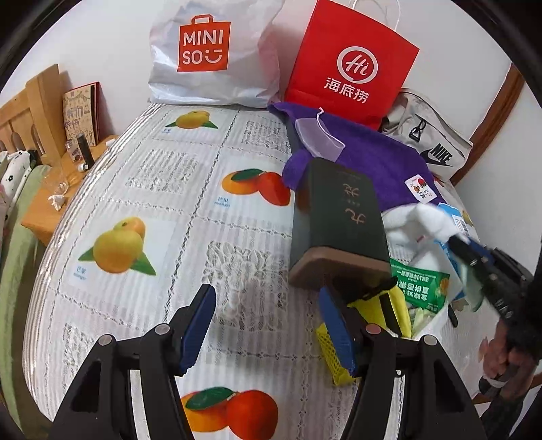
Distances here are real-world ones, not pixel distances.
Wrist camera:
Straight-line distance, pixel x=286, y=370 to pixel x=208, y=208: 173 millimeters.
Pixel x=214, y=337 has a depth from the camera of 149 millimeters.
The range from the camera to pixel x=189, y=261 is 177 millimeters.
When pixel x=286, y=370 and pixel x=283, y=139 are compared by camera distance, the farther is pixel x=283, y=139.
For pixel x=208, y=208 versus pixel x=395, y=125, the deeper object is pixel x=395, y=125.
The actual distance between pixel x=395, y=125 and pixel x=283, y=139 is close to 324 millimeters.
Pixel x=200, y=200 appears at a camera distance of 213 millimeters.
